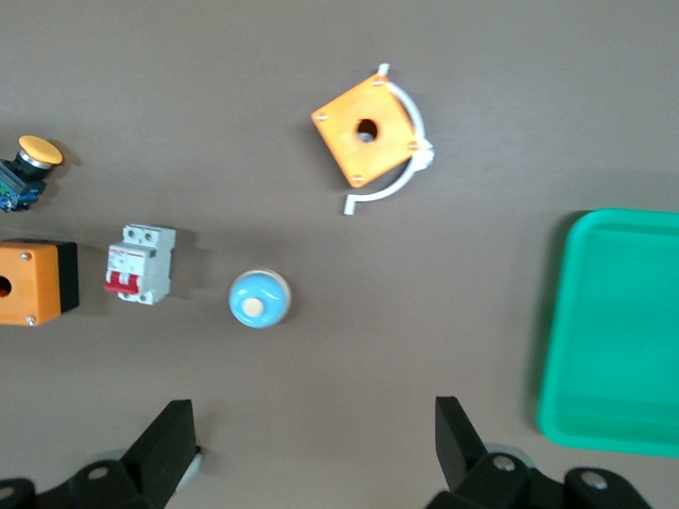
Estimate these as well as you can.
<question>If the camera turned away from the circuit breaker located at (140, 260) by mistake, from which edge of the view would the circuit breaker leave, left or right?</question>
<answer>left</answer>
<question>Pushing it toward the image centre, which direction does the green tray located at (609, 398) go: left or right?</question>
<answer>left</answer>
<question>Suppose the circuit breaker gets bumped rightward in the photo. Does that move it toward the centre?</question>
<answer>yes</answer>
